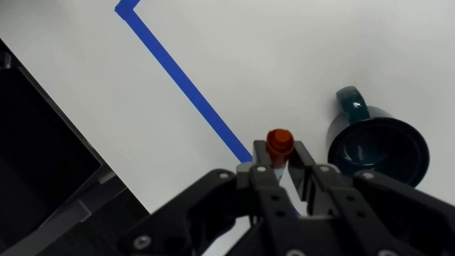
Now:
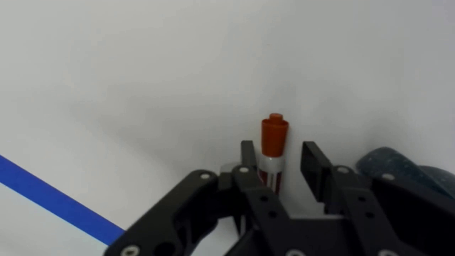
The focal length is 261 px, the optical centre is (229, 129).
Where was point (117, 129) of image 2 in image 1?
[229, 58]
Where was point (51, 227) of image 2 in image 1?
[181, 103]
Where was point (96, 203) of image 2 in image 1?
[207, 95]
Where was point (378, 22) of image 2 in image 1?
[363, 29]
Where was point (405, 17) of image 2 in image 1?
[376, 30]
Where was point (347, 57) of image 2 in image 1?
[345, 44]
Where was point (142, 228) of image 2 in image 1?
on the gripper
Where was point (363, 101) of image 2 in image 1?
[350, 67]
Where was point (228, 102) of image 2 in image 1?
[284, 55]
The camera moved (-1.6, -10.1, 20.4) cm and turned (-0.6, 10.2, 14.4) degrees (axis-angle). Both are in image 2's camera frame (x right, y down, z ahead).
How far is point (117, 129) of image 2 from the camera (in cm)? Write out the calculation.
Match in image 1: (229, 58)
Lens distortion: small
With the camera's turn undone = (229, 58) rotated by (0.6, -10.2, -14.4) degrees = (164, 62)
Parallax in y = 62 - 129 = -67 px
Pixels from centre = 62 - 129 = -67 px
Depth = (focal length * move down - pixels from centre * move ahead) / parallax = (261 * (-10.1) - (-67) * 20.4) / (-67) = (-2636.1 - (-1366.8)) / (-67) = -1269.3 / (-67) = 18.9 cm
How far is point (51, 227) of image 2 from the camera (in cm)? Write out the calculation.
Match in image 1: (181, 103)
Lens distortion: small
With the camera's turn undone = (181, 103) rotated by (0.6, -10.2, -14.4) degrees = (125, 118)
Parallax in y = 118 - 227 = -109 px
Pixels from centre = 118 - 129 = -11 px
Depth = (focal length * move down - pixels from centre * move ahead) / parallax = (261 * (-10.1) - (-11) * 20.4) / (-109) = (-2636.1 - (-224.4)) / (-109) = -2411.7 / (-109) = 22.1 cm
